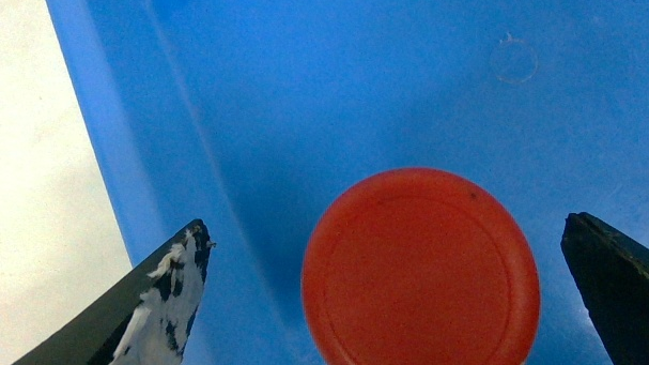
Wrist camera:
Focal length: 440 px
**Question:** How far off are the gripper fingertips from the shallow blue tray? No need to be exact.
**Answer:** 4 in

